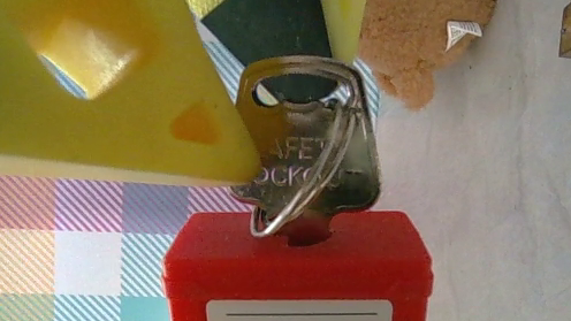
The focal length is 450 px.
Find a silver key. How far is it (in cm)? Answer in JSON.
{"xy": [320, 173], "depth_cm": 6.3}
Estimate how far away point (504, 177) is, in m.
0.307
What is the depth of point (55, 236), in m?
0.606
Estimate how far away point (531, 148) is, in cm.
27.9
